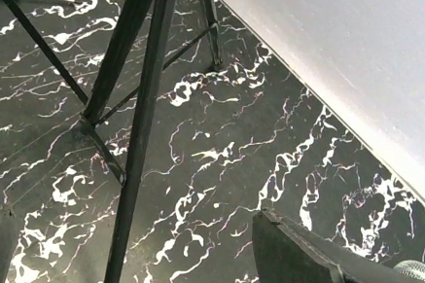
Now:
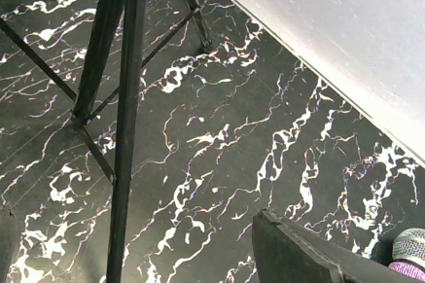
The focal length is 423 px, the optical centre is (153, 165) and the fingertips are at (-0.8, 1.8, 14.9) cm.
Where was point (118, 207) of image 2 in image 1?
[124, 209]
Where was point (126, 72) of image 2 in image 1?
[149, 72]
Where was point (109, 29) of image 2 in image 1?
[131, 33]
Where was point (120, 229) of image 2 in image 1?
[124, 231]
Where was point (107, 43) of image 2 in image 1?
[127, 46]
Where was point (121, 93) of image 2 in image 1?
[140, 94]
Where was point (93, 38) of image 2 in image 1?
[114, 40]
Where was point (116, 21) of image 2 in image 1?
[138, 26]
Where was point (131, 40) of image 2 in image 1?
[156, 41]
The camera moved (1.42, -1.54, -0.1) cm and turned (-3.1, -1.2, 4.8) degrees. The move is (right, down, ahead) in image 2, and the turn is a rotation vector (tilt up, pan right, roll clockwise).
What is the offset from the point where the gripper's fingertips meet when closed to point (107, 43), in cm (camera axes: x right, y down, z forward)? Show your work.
In image 1: (127, 46)
Lens distortion: small
Without the rotation = (127, 46) rotated by (3.1, 1.2, -4.8) degrees = (125, 23)
Disparity in y = 23 - 43 = -20 px
Pixels from centre = 23 - 165 = -142 px
Depth = (focal length * move down - pixels from centre * move ahead) / disparity = (423 * (-1.54) - (-142) * (-0.1)) / (-20) = (-651.42 - 14.2) / (-20) = -665.62 / (-20) = 33.3 cm
Right of the camera = (x - centre x) * depth / focal length = (107 - 153) * 33.3 / 423 = -3.6 cm
Down from the camera = (y - centre y) * depth / focal length = (43 - 165) * 33.3 / 423 = -9.6 cm
From the fingertips = (right, down, depth) - fingertips = (-3.6, -9.6, 33.3) - (-0.8, 1.8, 14.9) = (-2.8, -11.4, 18.4) cm
If I closed now, would that point be between the fingertips? no
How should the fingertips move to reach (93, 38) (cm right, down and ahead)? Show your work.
In image 1: (114, 40)
Lens distortion: small
Without the rotation = (114, 40) rotated by (3.1, 1.2, -4.8) degrees = (111, 18)
Disparity in y = 18 - 38 = -20 px
Pixels from centre = 18 - 165 = -147 px
Depth = (focal length * move down - pixels from centre * move ahead) / disparity = (423 * (-1.54) - (-147) * (-0.1)) / (-20) = (-651.42 - 14.7) / (-20) = -666.12 / (-20) = 33.3 cm
Right of the camera = (x - centre x) * depth / focal length = (93 - 153) * 33.3 / 423 = -4.7 cm
Down from the camera = (y - centre y) * depth / focal length = (38 - 165) * 33.3 / 423 = -10.0 cm
From the fingertips = (right, down, depth) - fingertips = (-4.7, -10.0, 33.3) - (-0.8, 1.8, 14.9) = (-3.9, -11.8, 18.4) cm
If I closed now, would that point be between the fingertips? no
